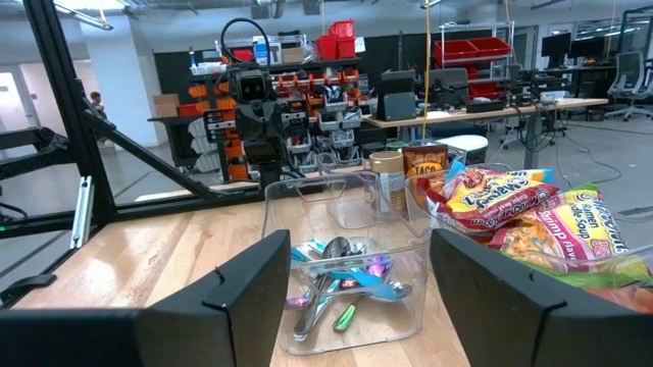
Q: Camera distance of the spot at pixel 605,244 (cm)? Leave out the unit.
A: 27.0
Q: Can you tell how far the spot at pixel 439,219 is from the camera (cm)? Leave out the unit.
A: 37.1
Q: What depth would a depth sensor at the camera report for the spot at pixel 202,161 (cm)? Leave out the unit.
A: 284.3
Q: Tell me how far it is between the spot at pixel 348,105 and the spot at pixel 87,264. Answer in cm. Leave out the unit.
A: 202.4
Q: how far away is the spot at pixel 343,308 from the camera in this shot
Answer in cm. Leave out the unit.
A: 37.1
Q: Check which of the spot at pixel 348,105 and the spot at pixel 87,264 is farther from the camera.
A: spot at pixel 348,105
